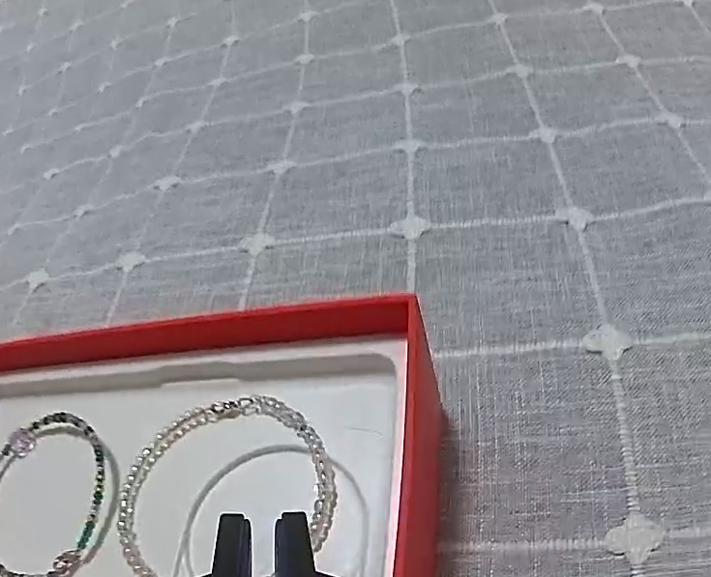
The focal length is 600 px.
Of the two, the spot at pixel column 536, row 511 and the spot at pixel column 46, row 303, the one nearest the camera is the spot at pixel column 536, row 511.
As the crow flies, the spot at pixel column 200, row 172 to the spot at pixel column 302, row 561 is 29.5 cm.
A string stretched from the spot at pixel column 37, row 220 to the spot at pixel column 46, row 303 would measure 11.6 cm.
